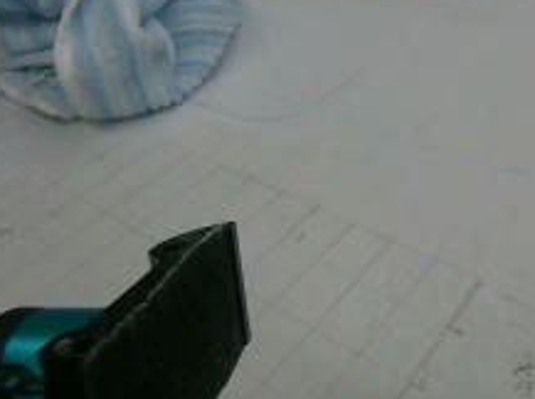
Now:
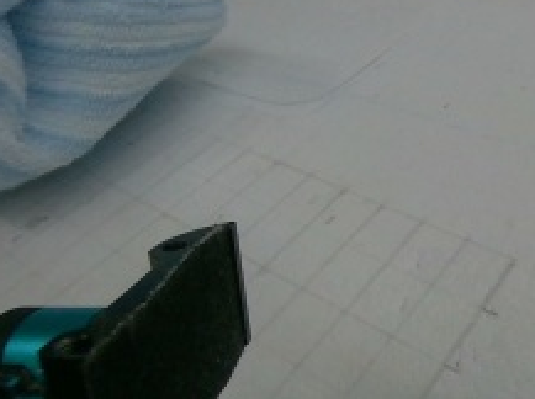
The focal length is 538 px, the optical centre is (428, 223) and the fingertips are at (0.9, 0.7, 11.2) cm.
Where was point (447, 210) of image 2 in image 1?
[417, 229]
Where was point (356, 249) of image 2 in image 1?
[325, 267]
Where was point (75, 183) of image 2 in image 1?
[41, 195]
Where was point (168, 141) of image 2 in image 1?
[140, 154]
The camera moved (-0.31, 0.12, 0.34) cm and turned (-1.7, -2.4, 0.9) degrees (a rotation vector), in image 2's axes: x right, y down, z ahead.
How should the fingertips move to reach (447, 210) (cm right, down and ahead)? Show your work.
Same point in image 1: (417, 229)
Lens distortion: small
Corrected for the turn = (417, 229) rotated by (1.7, 2.4, -0.9) degrees = (440, 213)
Shift in x = 440 − 447 = -7 px, too small to triangulate
Depth by eye ≈ 21.0 cm
Right of the camera = (x − centre x) × depth ÷ focal length = (447 − 428) × 21.0 ÷ 538 = 0.7 cm
Down from the camera = (y − centre y) × depth ÷ focal length = (210 − 223) × 21.0 ÷ 538 = -0.5 cm
From the fingertips = (right, down, depth) − fingertips = (0.7, -0.5, 21.0) − (0.9, 0.7, 11.2) = (-0.2, -1.2, 9.8) cm
If I closed now, would that point be between the fingertips? no
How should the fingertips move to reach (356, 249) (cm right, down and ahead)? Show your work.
Same point in image 1: (325, 267)
Lens distortion: small
Corrected for the turn = (325, 267) rotated by (1.7, 2.4, -0.9) degrees = (349, 252)
Shift in x = 349 − 356 = -7 px, too small to triangulate
Depth by eye ≈ 19.9 cm
Right of the camera = (x − centre x) × depth ÷ focal length = (356 − 428) × 19.9 ÷ 538 = -2.7 cm
Down from the camera = (y − centre y) × depth ÷ focal length = (249 − 223) × 19.9 ÷ 538 = 1.0 cm
From the fingertips = (right, down, depth) − fingertips = (-2.7, 1.0, 19.9) − (0.9, 0.7, 11.2) = (-3.6, 0.3, 8.7) cm
If I closed now, would that point be between the fingertips? no
